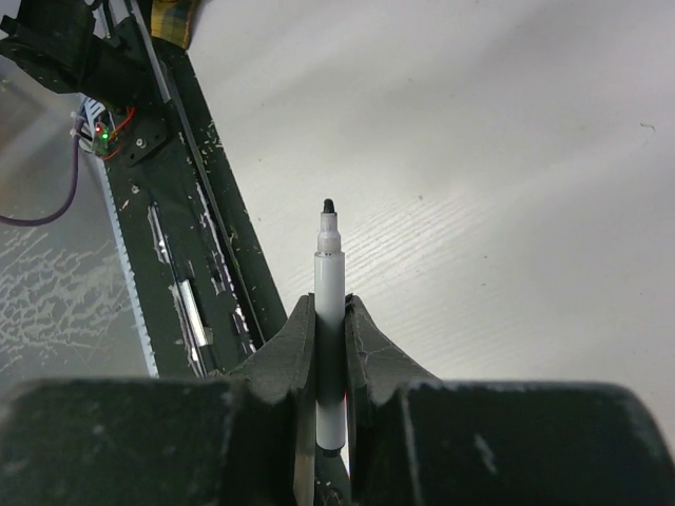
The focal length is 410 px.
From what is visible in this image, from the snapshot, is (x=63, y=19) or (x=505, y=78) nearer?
(x=505, y=78)

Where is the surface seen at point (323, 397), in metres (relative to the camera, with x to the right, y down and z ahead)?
(-0.004, 0.042, 0.121)

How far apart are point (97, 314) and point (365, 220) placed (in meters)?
0.326

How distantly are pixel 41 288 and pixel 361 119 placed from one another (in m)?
0.443

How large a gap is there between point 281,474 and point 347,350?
0.046 m

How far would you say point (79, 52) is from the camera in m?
0.393

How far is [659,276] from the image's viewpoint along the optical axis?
0.261 meters

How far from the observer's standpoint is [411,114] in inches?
13.66

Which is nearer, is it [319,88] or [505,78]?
[505,78]

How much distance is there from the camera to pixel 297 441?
70 mm

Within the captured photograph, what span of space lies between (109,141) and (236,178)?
0.195 meters

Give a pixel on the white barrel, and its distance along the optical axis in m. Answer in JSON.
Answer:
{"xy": [328, 264], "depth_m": 0.128}

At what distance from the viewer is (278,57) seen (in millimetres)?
415

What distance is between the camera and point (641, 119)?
27.8cm

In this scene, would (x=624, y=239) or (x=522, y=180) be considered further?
(x=522, y=180)

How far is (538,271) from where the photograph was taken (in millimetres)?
290

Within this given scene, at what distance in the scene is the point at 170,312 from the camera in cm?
41.5

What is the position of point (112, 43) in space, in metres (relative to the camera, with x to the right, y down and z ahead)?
(-0.276, -0.259, 0.500)
